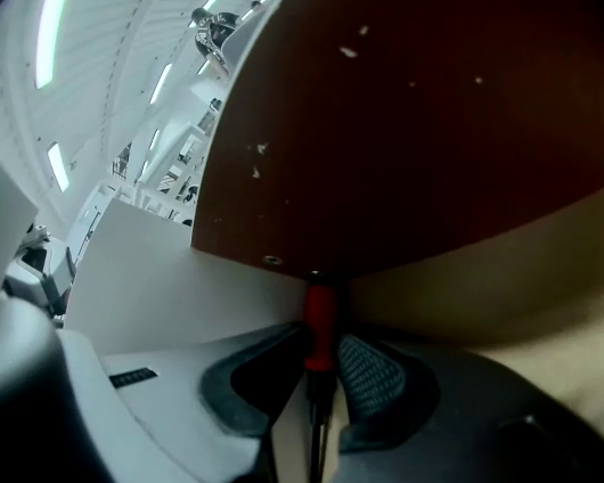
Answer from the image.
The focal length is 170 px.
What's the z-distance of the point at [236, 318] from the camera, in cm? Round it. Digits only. 10
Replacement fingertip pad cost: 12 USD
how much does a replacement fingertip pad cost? A replacement fingertip pad costs 12 USD.
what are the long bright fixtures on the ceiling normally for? They're normally used to light up the room.
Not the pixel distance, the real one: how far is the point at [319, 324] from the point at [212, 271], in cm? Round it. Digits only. 8
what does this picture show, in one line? A gripper holding a thin red and black item up against a scuffed brown panel in a large, bright indoor space.
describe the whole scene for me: Close-up wrist view of two dark gripper fingers around a slim red and black object, right at the lower edge of a dark brown panel with scuffs on it. Pale surfaces sit below and beside the panel. Off to the left is a big white room with a curved ceiling, strip lights and some equipment.
